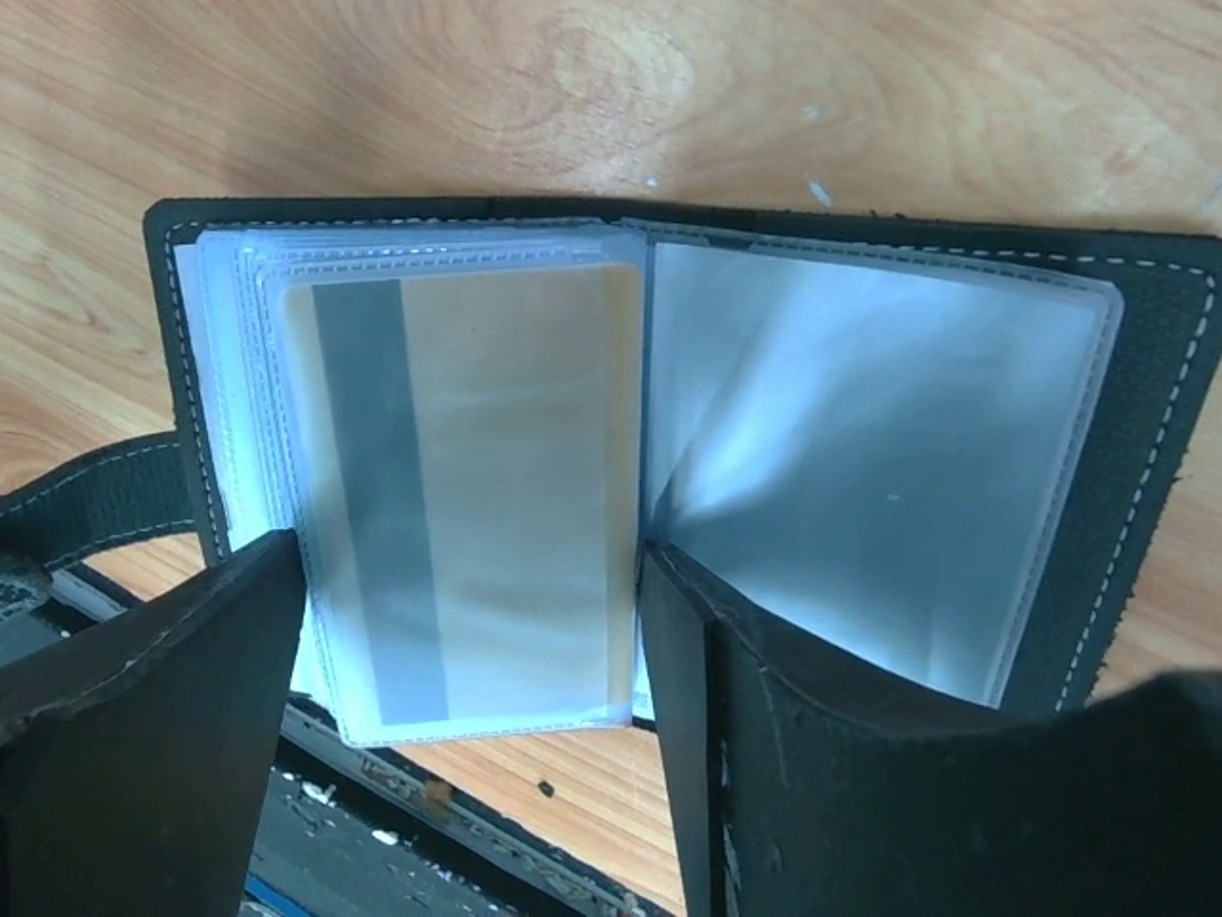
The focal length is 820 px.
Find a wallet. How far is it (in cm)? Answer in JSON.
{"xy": [506, 386], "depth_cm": 12.8}
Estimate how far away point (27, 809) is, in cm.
6.3
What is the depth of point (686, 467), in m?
0.134
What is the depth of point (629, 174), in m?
0.127
